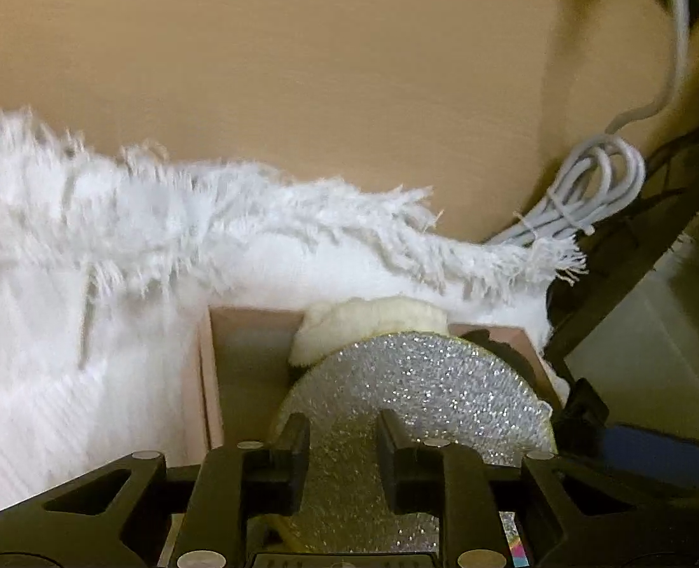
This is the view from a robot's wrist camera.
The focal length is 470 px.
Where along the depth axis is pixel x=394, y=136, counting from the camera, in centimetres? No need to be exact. 26 centimetres.
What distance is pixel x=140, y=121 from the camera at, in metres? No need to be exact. 0.20 metres.
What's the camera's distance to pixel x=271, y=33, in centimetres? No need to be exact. 20 centimetres.
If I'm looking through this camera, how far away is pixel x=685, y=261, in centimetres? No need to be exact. 31 centimetres.
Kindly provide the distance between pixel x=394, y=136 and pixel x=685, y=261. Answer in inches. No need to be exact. 10 inches.
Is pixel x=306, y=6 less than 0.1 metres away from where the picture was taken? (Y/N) N.
